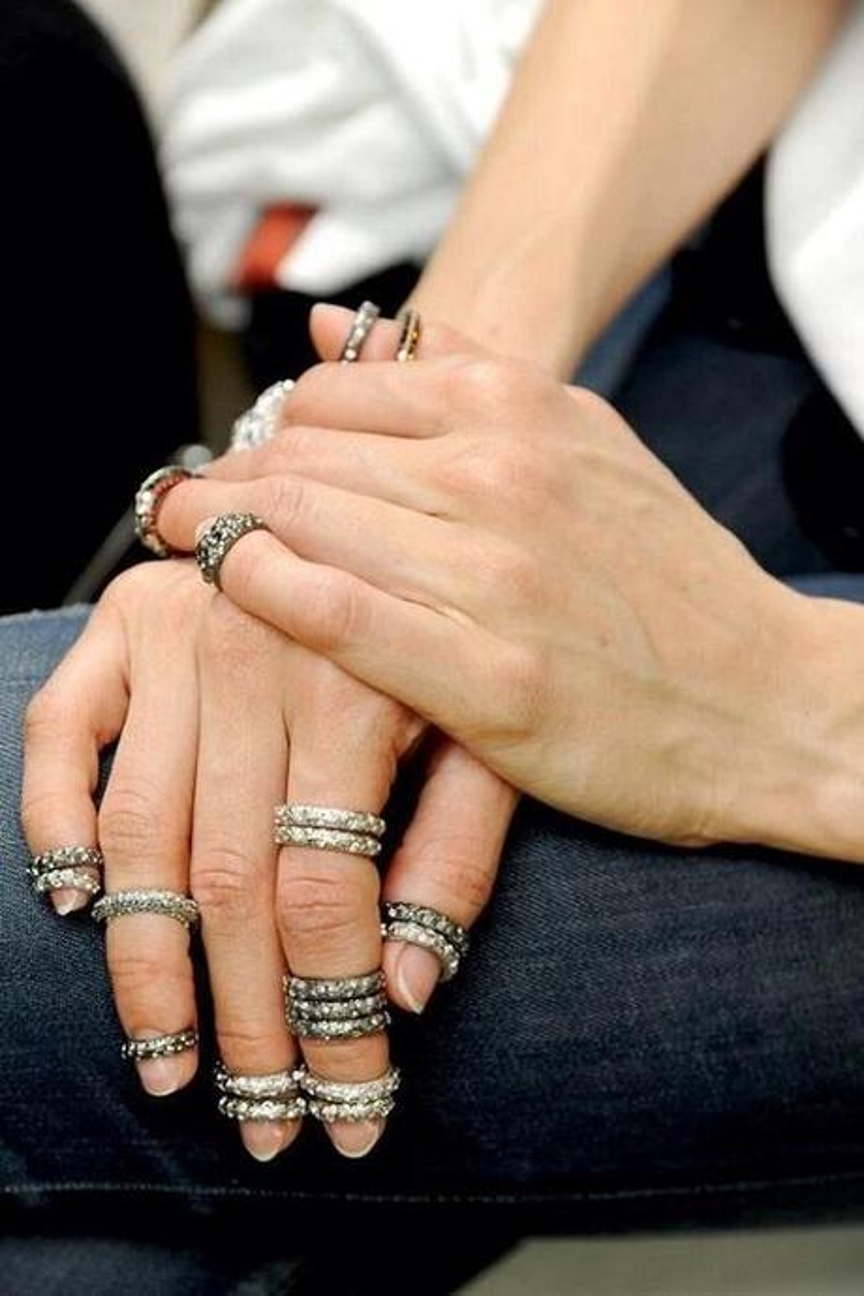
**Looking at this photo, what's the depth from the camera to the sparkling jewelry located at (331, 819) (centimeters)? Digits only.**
42.5

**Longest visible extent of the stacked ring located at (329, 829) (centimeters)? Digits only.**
2.0

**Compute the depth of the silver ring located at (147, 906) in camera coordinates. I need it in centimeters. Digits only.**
42.8

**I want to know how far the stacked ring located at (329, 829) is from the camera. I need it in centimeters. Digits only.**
42.4

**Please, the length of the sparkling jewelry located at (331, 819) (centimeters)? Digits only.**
2.0

